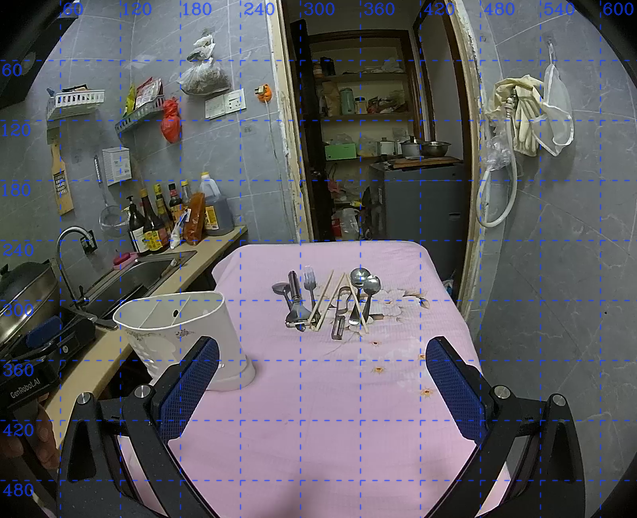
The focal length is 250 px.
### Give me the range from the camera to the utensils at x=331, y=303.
Maybe 45.6 cm.

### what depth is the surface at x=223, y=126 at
Close to 78.1 cm.

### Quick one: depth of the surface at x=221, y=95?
Depth: 70.9 cm.

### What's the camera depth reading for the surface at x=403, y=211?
Roughly 121.7 cm from the viewpoint.

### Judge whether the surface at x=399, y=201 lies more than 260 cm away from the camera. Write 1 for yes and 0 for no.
0

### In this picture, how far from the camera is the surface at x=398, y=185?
Close to 115.3 cm.

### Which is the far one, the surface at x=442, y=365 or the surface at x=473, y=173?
That would be the surface at x=473, y=173.

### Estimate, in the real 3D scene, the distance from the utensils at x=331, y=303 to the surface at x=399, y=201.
About 93.3 cm.

